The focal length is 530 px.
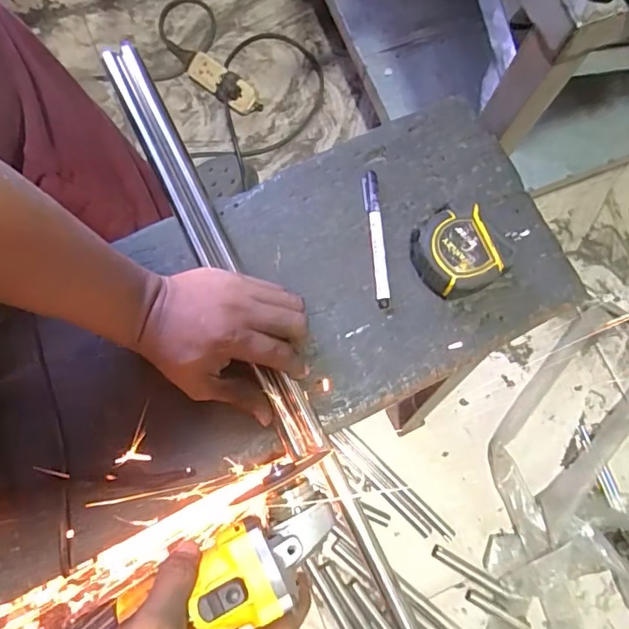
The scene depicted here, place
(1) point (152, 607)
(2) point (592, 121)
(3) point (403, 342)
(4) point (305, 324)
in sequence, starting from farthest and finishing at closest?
(2) point (592, 121)
(3) point (403, 342)
(4) point (305, 324)
(1) point (152, 607)

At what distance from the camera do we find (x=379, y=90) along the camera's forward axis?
83.2 cm

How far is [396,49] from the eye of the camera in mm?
831

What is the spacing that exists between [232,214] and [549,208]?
643mm

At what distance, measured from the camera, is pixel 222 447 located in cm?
46.2

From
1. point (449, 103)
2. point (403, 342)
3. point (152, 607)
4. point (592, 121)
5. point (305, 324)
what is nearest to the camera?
point (152, 607)

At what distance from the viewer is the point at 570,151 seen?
0.78m

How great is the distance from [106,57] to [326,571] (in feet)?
2.45

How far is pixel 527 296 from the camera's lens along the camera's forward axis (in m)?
0.48

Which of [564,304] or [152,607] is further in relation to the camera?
[564,304]

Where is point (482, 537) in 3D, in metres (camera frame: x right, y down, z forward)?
(0.264, 0.349, 0.823)

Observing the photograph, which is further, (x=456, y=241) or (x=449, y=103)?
(x=449, y=103)

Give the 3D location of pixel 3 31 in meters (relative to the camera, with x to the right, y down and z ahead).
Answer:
(-0.255, -0.232, 0.432)

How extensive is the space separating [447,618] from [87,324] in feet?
2.34

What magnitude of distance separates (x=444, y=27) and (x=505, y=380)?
58.3 cm

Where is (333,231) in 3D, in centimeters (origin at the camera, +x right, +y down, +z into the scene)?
(1.9, -8.0, 50.3)

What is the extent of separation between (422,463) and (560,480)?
218 mm

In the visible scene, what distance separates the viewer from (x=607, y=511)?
804mm

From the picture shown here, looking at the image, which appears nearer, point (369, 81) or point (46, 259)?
point (46, 259)

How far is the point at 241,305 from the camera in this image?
413 mm

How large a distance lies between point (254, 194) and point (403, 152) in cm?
15.5

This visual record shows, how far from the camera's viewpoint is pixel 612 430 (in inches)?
33.75

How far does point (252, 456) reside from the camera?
1.509 feet
